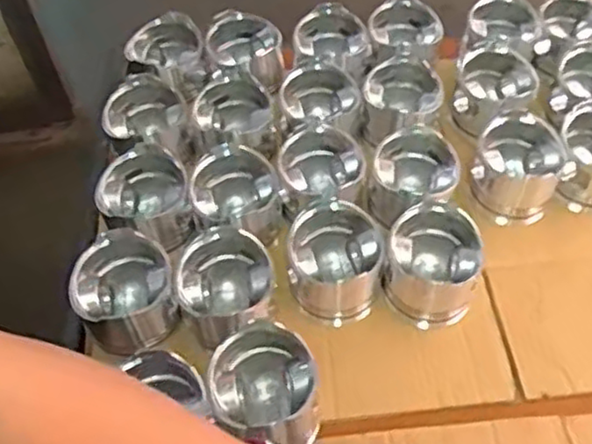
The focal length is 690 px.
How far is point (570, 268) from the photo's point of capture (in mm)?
711

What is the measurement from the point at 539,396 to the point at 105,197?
0.45m

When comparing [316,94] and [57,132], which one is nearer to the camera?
[316,94]

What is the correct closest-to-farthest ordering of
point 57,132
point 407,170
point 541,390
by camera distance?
point 541,390 → point 407,170 → point 57,132

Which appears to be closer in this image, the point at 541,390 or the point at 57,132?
the point at 541,390

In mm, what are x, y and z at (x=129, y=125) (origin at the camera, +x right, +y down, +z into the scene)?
(-190, -114, 792)

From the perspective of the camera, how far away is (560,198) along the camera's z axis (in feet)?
2.44

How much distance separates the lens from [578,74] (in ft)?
2.58

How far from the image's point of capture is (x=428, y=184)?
690 mm

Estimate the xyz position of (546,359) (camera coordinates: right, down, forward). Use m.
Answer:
(0.239, 0.128, 0.655)

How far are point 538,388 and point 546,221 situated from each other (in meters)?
0.19

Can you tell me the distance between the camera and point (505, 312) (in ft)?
2.23

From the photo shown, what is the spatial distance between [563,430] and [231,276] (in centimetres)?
32.8

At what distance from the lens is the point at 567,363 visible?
65.3cm

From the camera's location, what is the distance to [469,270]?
2.058 ft

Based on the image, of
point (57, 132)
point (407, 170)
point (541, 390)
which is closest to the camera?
point (541, 390)

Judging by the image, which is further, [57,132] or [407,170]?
[57,132]

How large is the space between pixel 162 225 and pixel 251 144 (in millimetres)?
127

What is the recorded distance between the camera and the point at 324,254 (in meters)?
0.69

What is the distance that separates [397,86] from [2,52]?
43.08 inches

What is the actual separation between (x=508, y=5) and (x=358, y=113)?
9.51 inches

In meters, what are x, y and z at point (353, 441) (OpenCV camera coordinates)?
(0.051, 0.186, 0.610)

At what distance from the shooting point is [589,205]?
2.407 feet
